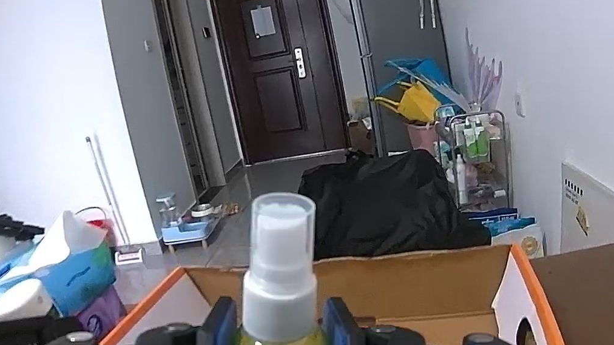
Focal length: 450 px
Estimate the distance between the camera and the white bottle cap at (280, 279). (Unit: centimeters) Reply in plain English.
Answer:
It's 11 centimetres away.
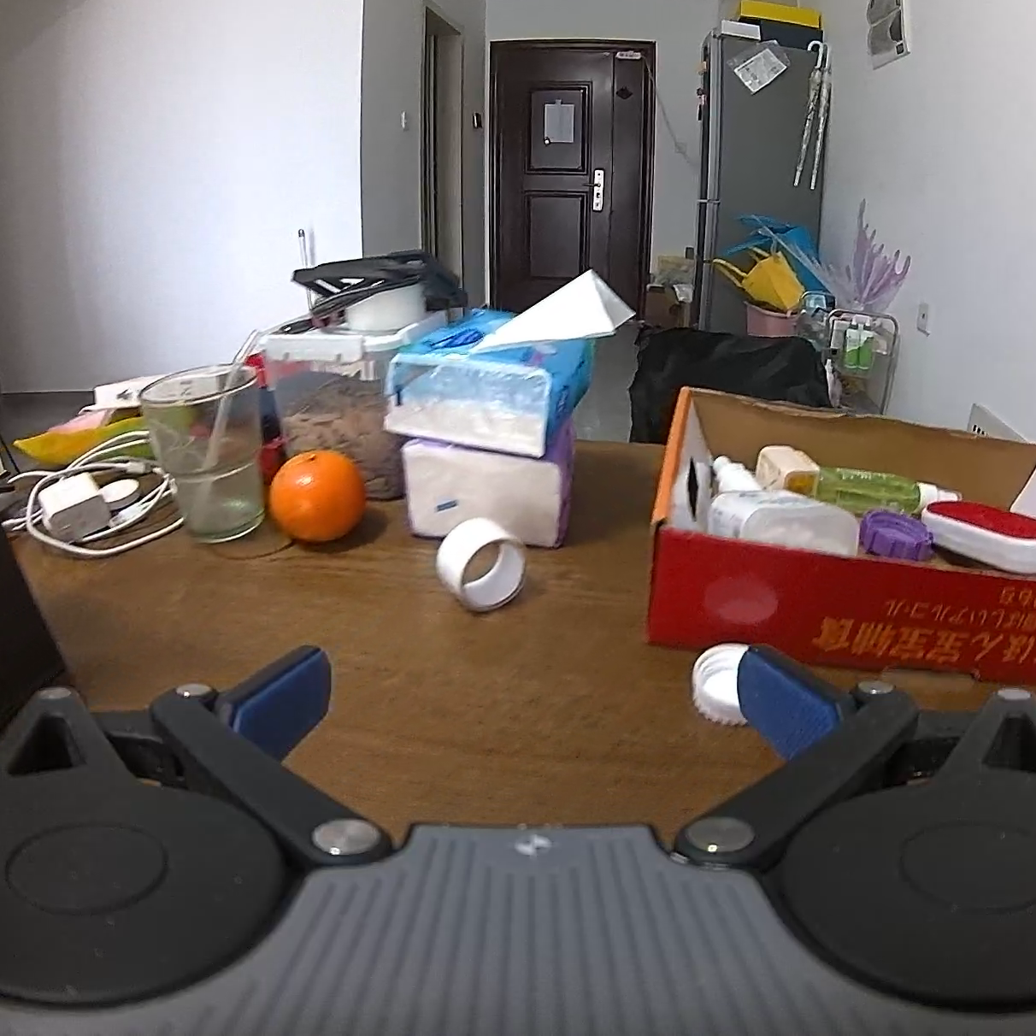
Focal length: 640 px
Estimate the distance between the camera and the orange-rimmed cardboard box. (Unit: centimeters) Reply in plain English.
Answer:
It's 28 centimetres away.
